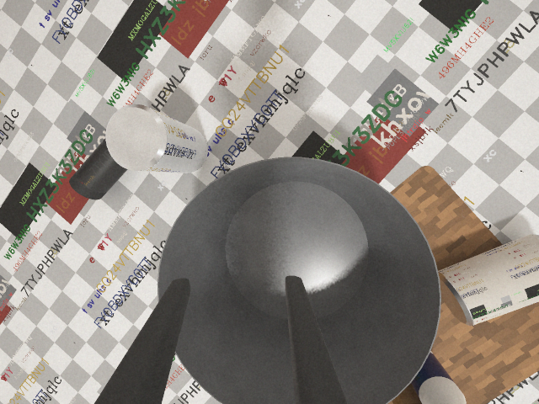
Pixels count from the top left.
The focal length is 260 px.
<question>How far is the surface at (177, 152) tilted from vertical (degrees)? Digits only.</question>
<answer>0</answer>
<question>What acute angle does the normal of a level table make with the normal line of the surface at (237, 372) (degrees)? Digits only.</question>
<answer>86</answer>
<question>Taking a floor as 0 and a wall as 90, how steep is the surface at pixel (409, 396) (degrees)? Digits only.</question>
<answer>90</answer>
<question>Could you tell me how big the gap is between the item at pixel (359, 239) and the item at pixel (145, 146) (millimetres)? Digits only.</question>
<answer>59</answer>
